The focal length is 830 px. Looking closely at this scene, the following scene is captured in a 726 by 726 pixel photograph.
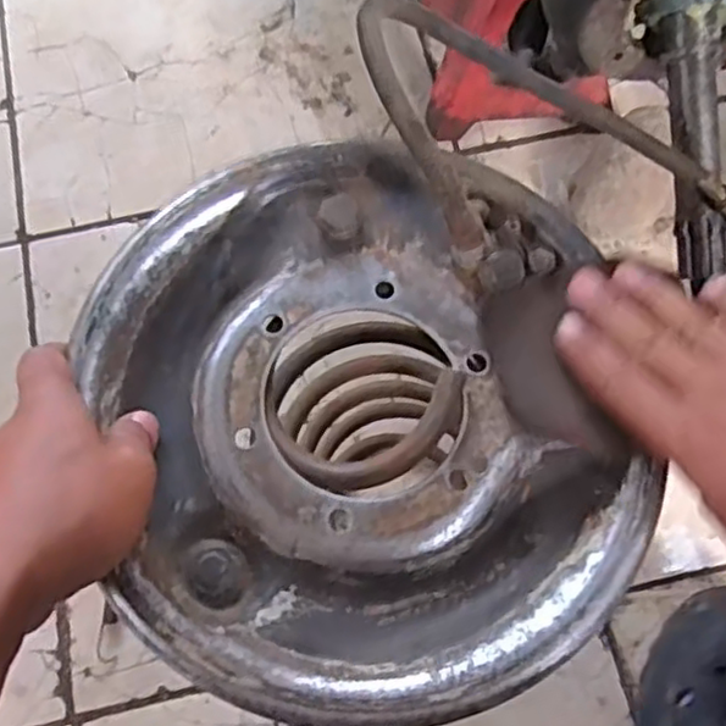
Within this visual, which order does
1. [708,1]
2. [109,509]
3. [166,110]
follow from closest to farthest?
[109,509]
[708,1]
[166,110]

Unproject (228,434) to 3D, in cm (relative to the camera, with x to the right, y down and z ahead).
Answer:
(-6.1, 3.3, 37.5)

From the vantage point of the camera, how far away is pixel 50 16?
2.632 ft

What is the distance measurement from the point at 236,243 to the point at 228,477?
123 mm

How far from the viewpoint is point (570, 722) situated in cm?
62.0

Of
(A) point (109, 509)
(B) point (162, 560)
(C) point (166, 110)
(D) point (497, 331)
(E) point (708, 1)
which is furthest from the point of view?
(C) point (166, 110)

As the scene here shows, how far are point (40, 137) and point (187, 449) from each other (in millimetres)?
504

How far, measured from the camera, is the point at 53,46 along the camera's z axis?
0.792 metres

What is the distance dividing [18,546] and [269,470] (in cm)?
12.1

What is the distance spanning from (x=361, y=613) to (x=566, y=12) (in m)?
0.335

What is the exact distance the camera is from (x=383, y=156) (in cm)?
41.8

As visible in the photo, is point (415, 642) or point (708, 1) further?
point (708, 1)

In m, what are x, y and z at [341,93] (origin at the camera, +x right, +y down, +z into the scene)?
(-0.021, -0.258, 0.784)

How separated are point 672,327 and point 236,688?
23.9 cm

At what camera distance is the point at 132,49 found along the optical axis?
0.795 metres

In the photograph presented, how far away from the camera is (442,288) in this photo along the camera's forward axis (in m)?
0.404

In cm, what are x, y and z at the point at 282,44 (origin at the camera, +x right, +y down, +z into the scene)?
(-7.9, -31.0, 79.4)

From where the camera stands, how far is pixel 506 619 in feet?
1.162

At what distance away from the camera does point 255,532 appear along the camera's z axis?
364 mm

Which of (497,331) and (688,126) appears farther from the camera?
(688,126)

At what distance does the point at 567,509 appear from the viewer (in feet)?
1.241

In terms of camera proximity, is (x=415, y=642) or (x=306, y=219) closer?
(x=415, y=642)

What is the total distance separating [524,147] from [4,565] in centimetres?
61.9
